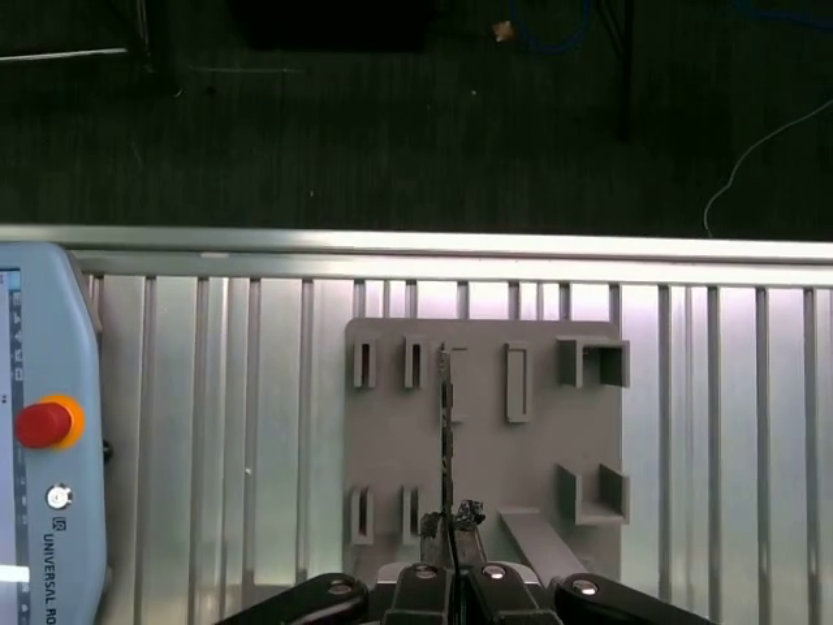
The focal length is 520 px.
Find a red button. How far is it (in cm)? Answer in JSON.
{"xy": [44, 423], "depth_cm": 32.3}
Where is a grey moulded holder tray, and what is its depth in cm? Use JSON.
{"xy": [536, 416], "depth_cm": 38.9}
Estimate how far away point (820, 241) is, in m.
1.27
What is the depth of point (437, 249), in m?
0.40
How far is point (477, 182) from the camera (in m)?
1.23
